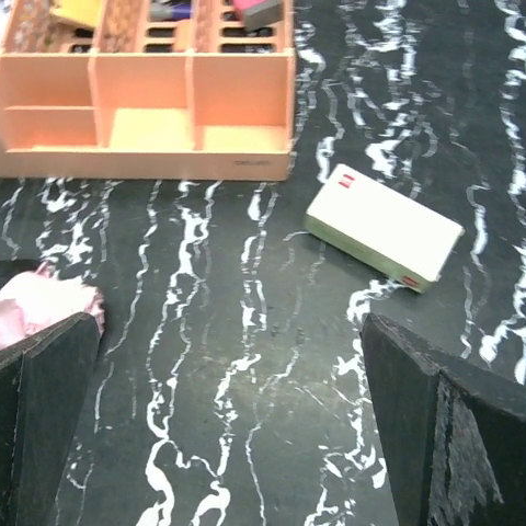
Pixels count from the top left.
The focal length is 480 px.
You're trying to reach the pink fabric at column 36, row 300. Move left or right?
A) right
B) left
B)
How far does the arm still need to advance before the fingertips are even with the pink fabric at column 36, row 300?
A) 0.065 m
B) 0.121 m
B)
